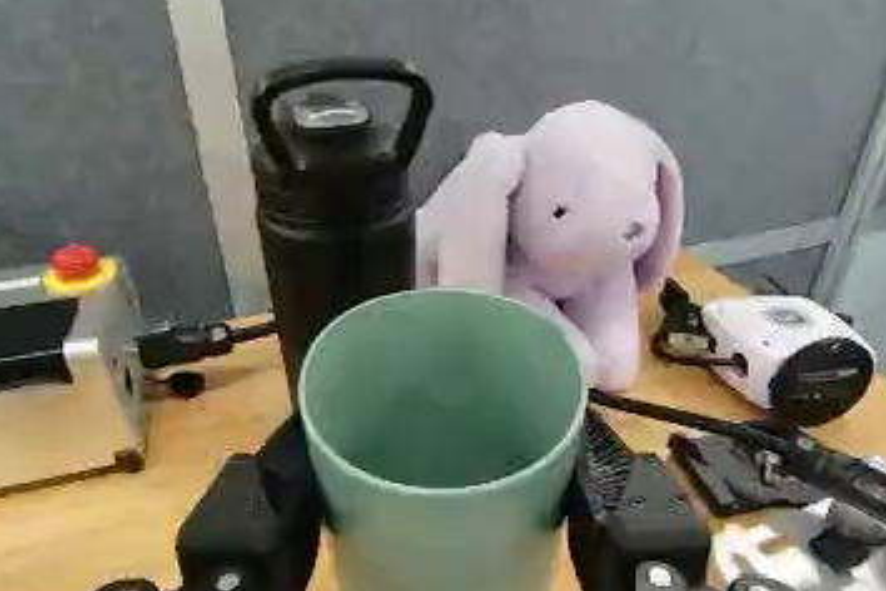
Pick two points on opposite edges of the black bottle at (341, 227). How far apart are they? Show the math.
Actual span ≈ 6.3 cm
Opposite edges: (261, 231), (411, 225)
Apparent span = sqrt((411 - 261)^2 + (231 - 225)^2) = 150 px
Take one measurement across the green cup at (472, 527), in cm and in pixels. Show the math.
Actual span ≈ 5.7 cm
Opposite edges: (336, 556), (557, 510)
Apparent span = sqrt((557 - 336)^2 + (556 - 510)^2) = 226 px
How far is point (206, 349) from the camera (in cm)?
43.9
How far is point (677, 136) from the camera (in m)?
0.701
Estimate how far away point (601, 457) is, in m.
0.158
